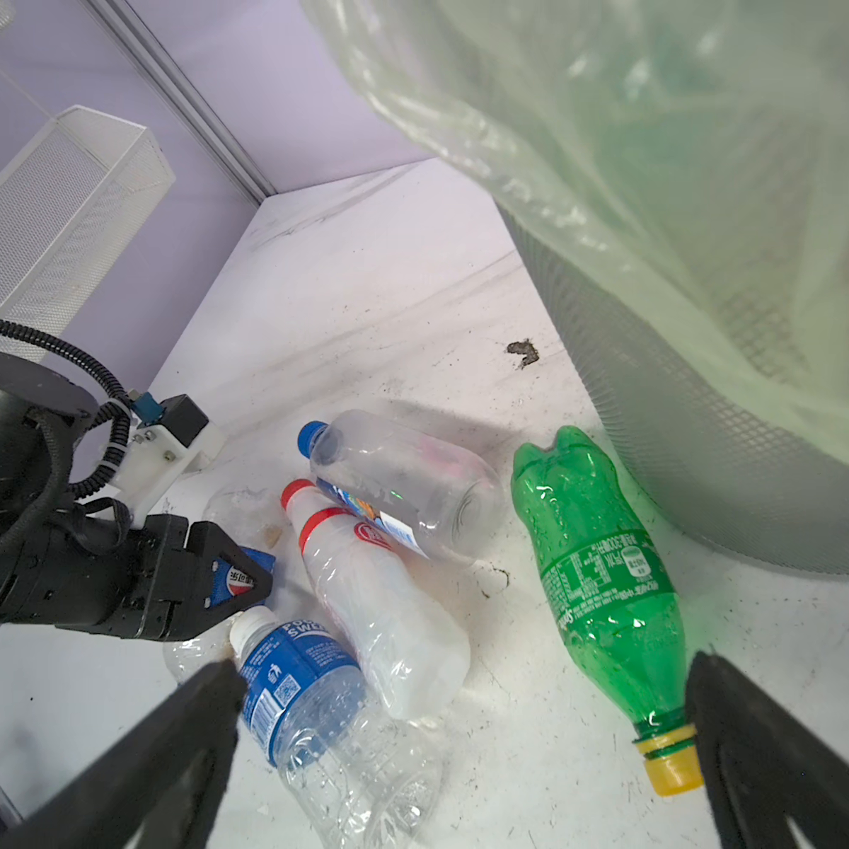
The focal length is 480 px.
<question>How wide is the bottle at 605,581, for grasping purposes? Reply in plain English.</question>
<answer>Around 2.2 inches across.</answer>
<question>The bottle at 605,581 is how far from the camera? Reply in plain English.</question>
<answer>8.7 inches, roughly.</answer>
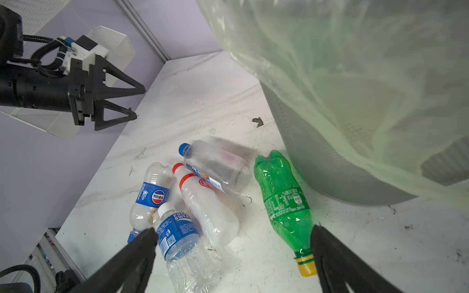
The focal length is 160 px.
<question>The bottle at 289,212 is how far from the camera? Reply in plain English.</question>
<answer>8.7 inches, roughly.</answer>
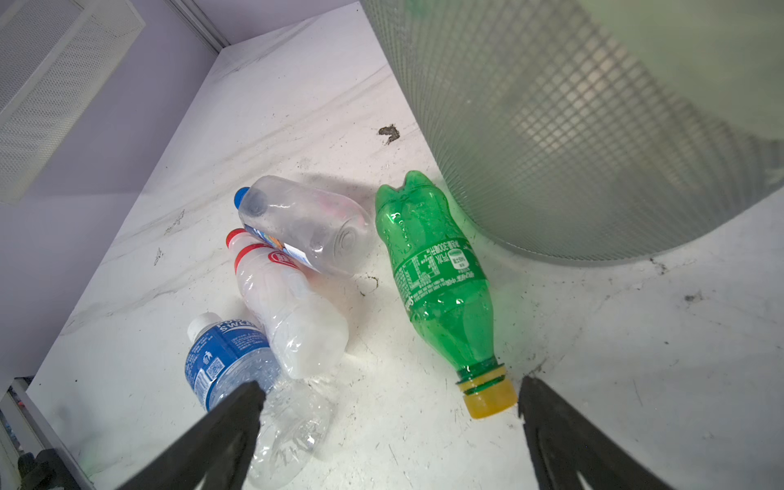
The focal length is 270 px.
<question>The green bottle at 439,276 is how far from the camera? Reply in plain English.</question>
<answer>6.8 inches, roughly.</answer>
